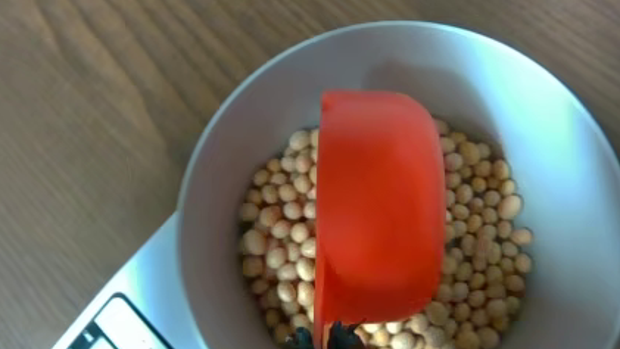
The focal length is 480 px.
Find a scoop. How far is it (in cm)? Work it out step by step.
Position in the image: (380, 167)
Endpoints: (378, 321), (382, 91)
Size in the image = √((382 - 378)² + (321 - 91)²) = 230 px
True size ≈ 5.6 cm
Distance = focal length × true size / size in the image = 480 × 5.6 / 230 = 11.7 cm
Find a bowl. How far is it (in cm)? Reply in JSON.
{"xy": [479, 84], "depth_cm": 14.2}
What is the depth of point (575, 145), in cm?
12.8
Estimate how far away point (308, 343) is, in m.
0.093
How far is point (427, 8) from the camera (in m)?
0.231
